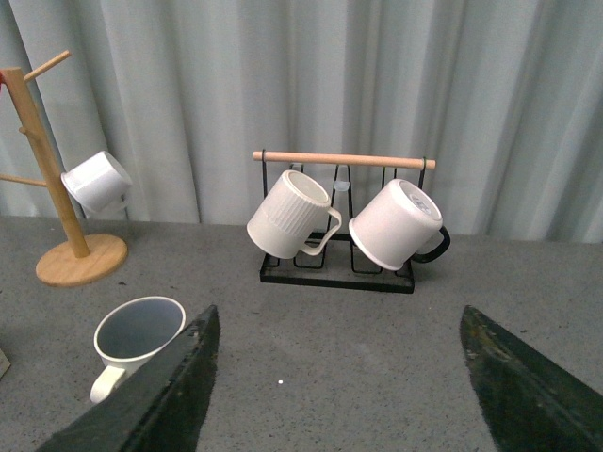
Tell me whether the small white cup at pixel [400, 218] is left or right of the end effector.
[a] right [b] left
a
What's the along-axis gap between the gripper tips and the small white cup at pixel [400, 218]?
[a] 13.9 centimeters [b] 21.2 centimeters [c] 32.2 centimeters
c
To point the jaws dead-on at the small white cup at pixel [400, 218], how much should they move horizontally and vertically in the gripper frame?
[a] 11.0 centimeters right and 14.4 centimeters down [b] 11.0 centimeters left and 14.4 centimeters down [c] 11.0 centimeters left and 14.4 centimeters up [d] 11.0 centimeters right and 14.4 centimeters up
a
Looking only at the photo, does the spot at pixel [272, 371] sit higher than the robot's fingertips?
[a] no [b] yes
a
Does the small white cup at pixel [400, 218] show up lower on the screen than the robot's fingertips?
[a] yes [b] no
b
